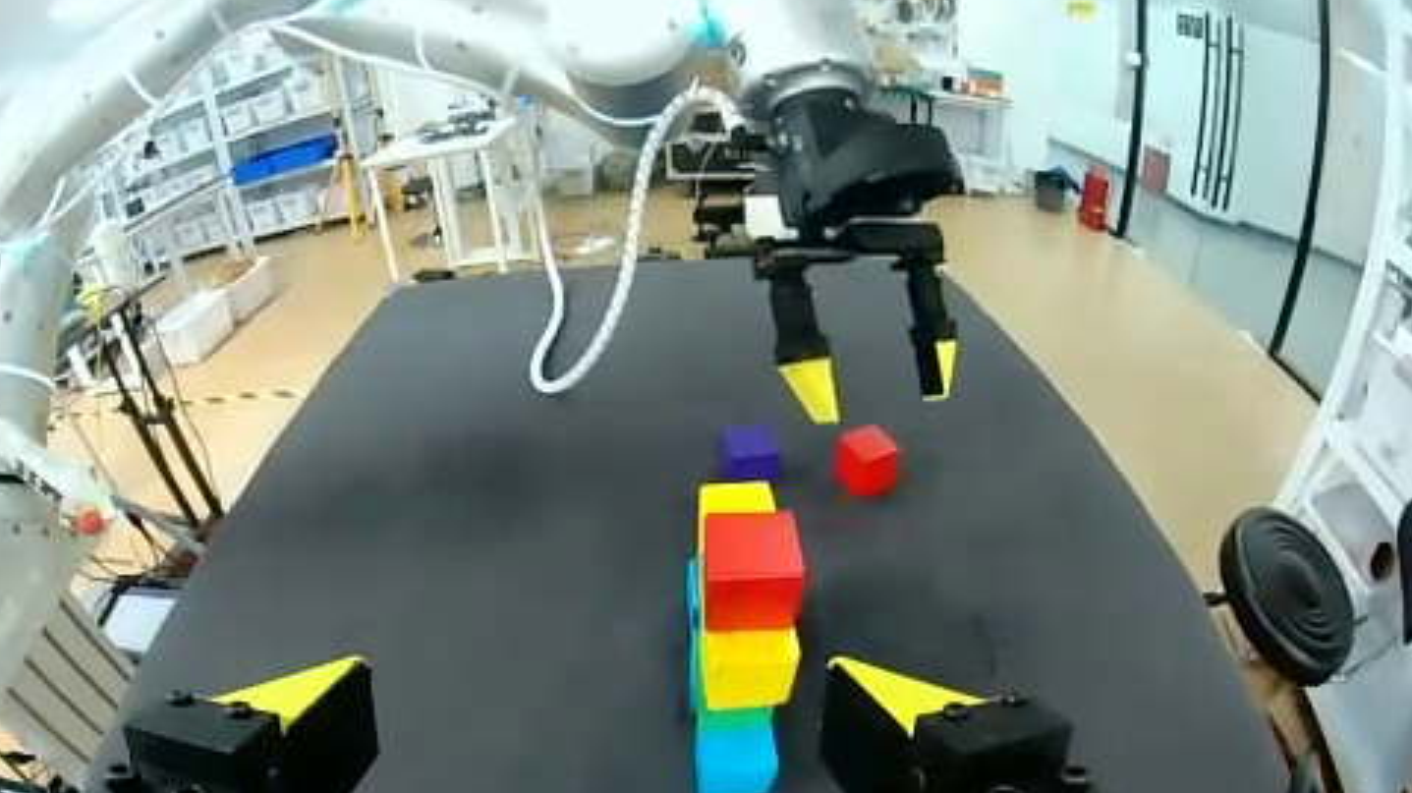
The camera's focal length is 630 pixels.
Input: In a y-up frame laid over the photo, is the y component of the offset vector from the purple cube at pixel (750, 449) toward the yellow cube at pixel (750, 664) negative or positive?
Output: negative
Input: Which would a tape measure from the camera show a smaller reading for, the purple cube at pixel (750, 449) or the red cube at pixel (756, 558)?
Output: the red cube
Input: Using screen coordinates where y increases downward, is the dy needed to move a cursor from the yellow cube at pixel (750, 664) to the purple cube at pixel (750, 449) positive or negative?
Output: negative
